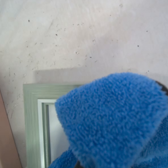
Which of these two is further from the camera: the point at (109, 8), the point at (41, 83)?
The point at (41, 83).
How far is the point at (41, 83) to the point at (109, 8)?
Looks like 0.126 meters.
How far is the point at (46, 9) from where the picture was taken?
0.135 meters, roughly.
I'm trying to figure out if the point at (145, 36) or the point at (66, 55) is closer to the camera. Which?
That would be the point at (145, 36).
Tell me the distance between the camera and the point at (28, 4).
Roughly 0.143 meters.
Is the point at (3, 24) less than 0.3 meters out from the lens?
yes
